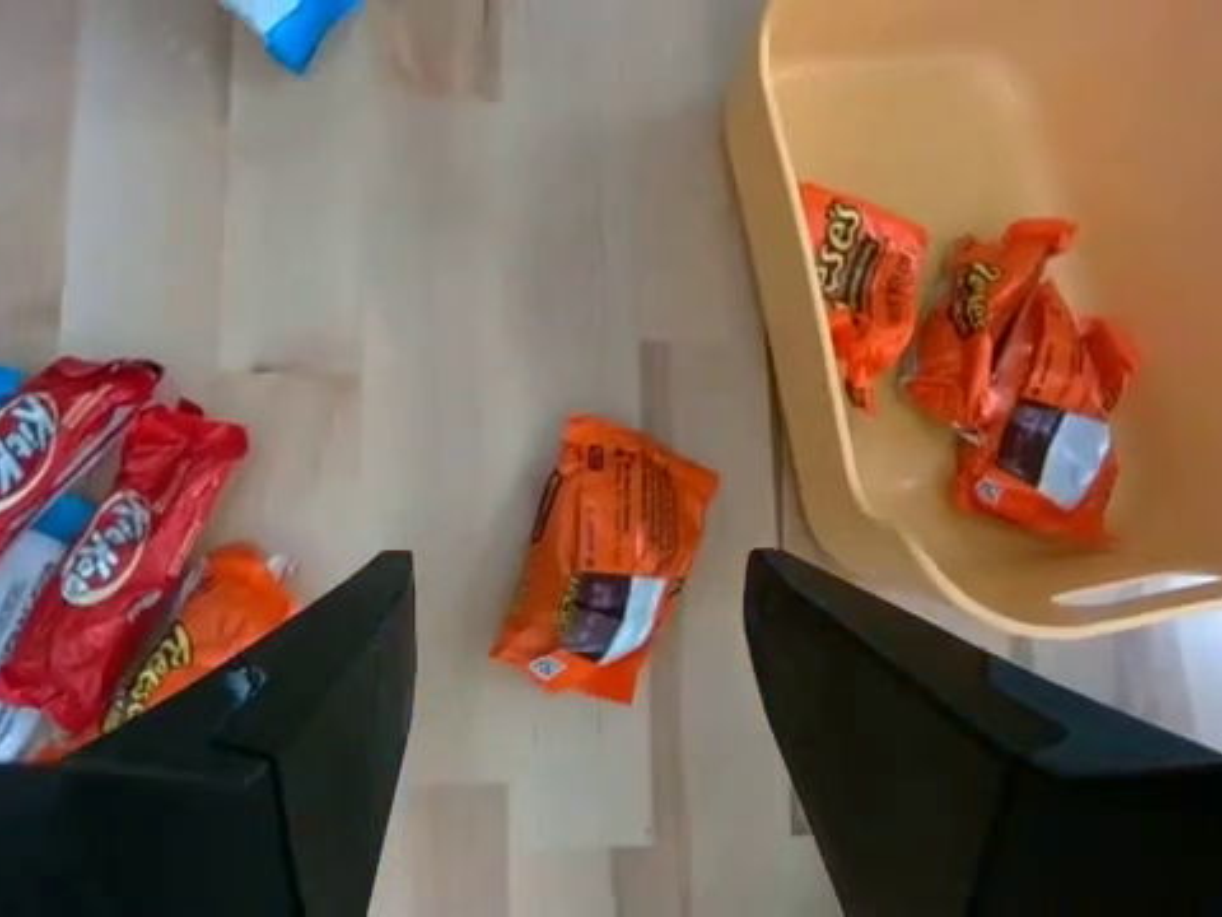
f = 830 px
Tell me how long the lone orange packet is, end to end.
a) 0.080 m
b) 0.169 m
c) 0.359 m
d) 0.760 m
a) 0.080 m

Identify whichever of the lone orange packet and the yellow bin lies farther from the camera.
a) the yellow bin
b) the lone orange packet
a) the yellow bin

Give your best guess for how wide the lone orange packet is.
a) 0.012 m
b) 0.024 m
c) 0.047 m
d) 0.094 m
c) 0.047 m

